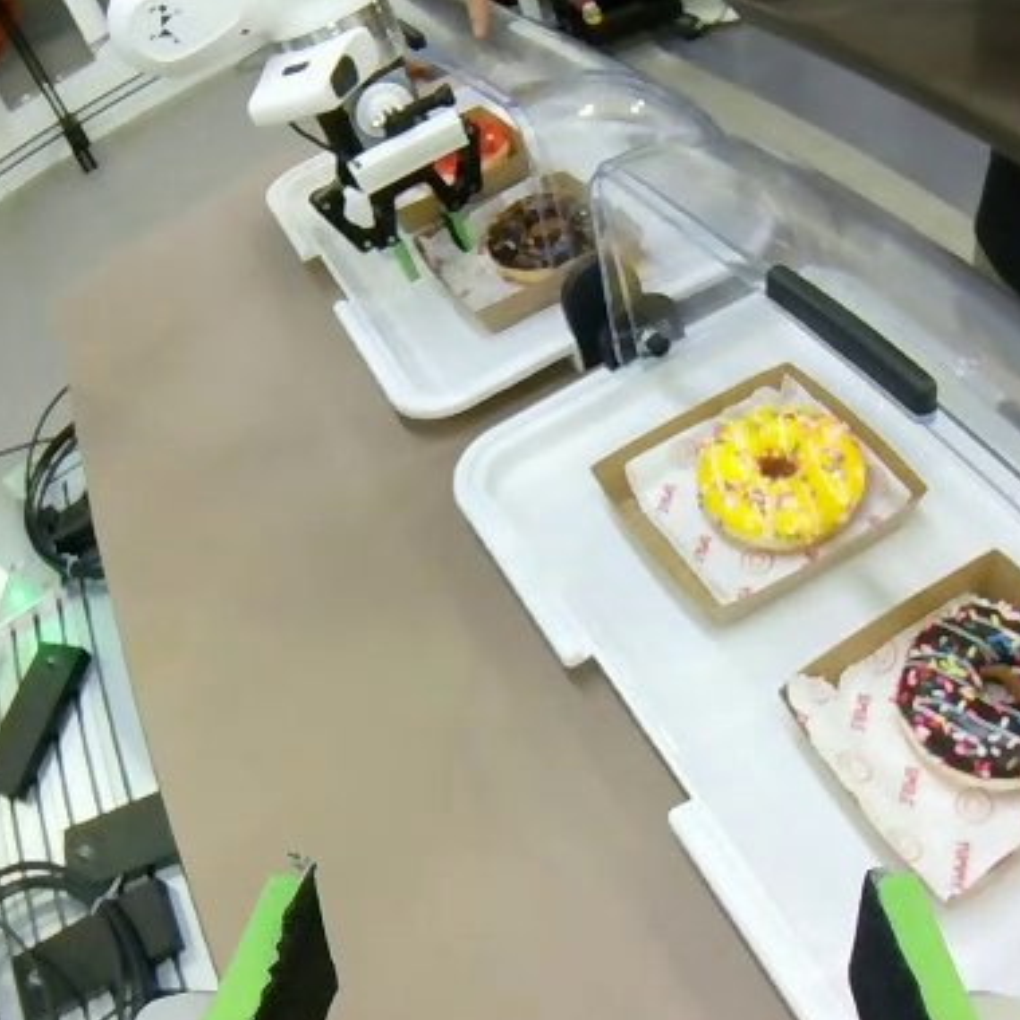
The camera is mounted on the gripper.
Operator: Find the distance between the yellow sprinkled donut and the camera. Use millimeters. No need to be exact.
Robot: Approx. 526 millimeters
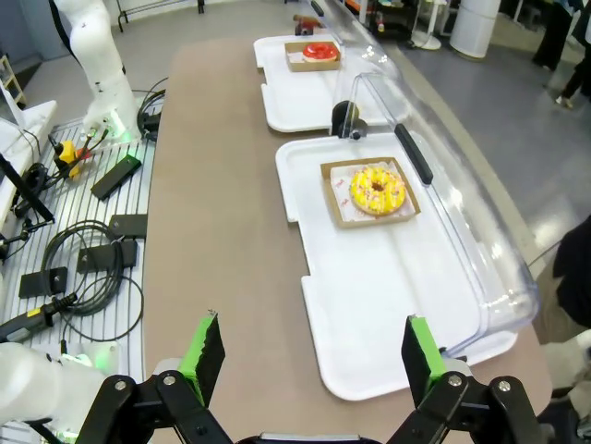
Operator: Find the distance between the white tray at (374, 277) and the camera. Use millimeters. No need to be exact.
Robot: Approx. 488 millimeters
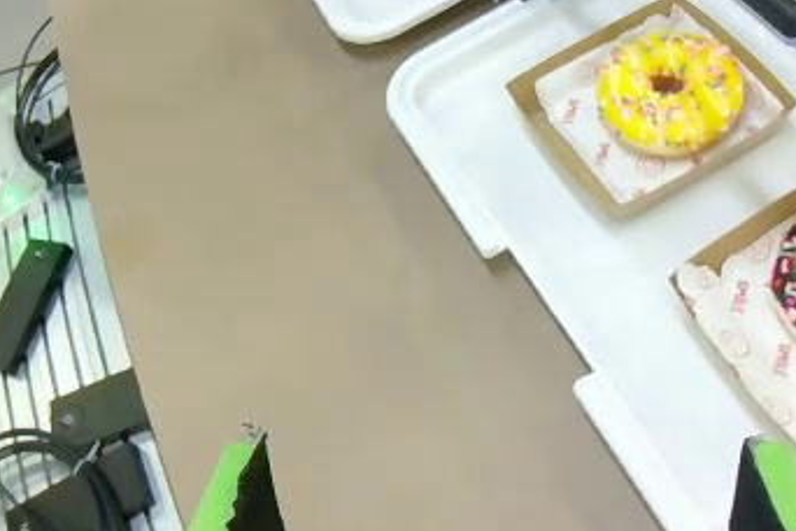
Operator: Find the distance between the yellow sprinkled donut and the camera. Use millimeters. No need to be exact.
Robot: Approx. 531 millimeters
